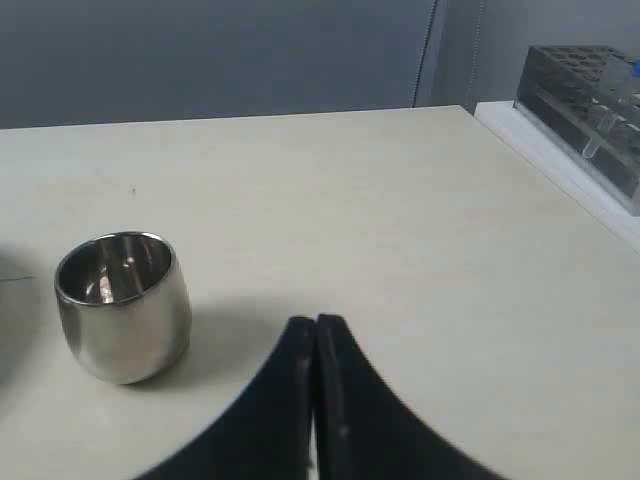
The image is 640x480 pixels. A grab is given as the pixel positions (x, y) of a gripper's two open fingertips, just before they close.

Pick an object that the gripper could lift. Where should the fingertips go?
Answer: [[44, 327], [198, 283]]

